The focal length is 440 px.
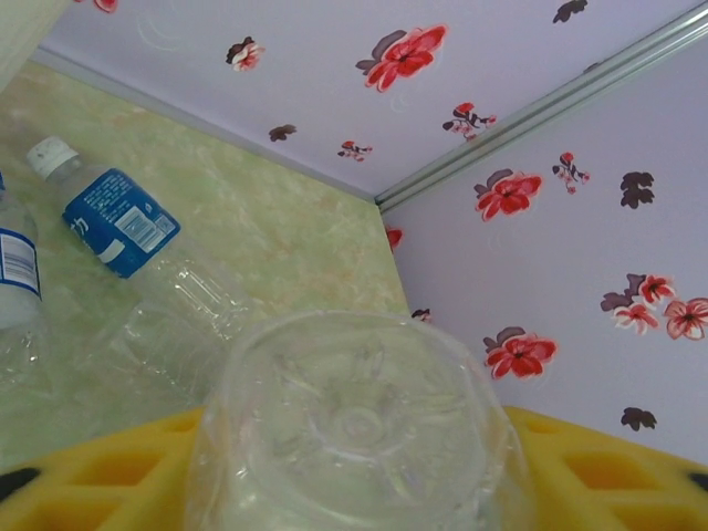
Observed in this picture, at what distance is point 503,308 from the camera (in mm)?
737

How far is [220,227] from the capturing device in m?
0.487

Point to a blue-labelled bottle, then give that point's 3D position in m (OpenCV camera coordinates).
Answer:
[116,221], at (-0.179, -0.033, 0.325)

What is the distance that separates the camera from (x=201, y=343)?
40.9 cm

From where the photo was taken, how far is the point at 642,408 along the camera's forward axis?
60.9 cm

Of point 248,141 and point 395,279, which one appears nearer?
point 248,141

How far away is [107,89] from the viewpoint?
446 millimetres

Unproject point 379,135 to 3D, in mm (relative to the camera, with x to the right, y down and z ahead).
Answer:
(42, -208, 696)

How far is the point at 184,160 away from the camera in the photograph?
48.4 centimetres

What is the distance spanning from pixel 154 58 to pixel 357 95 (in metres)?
0.258

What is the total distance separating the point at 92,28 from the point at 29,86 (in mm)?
88

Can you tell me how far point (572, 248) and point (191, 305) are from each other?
1.883 ft

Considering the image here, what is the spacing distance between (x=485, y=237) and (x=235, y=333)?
496 millimetres

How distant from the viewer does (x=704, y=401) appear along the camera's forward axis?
57.1cm

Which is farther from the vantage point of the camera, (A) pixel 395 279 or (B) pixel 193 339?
(A) pixel 395 279

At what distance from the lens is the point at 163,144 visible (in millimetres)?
469

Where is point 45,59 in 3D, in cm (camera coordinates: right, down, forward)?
(-28.8, -19.2, 40.2)

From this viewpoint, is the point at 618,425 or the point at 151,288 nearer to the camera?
the point at 151,288
